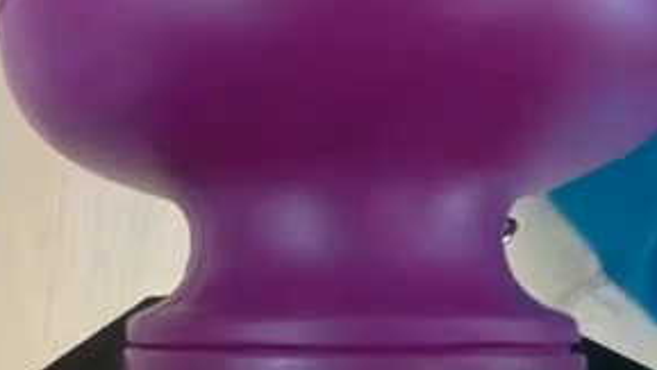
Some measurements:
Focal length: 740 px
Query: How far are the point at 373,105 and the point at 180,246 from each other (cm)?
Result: The vector from the point at 373,105 to the point at 180,246 has a length of 19.2 cm.
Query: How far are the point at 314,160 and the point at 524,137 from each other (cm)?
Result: The vector from the point at 314,160 to the point at 524,137 has a length of 1.8 cm.
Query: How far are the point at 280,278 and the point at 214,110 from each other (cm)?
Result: The vector from the point at 280,278 to the point at 214,110 has a length of 1.6 cm.
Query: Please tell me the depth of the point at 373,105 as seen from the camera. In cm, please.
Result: The distance between the lens and the point at 373,105 is 6.0 cm.
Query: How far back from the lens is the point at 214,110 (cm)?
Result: Looking through the camera, the point at 214,110 is about 6.1 cm away.
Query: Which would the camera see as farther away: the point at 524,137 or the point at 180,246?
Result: From the camera's viewpoint, the farther of the point at 524,137 and the point at 180,246 is the point at 180,246.
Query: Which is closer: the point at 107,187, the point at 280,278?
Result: Looking at the point at 107,187 and the point at 280,278, the camera sits closer to the point at 280,278.
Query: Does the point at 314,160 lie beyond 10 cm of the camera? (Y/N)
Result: N
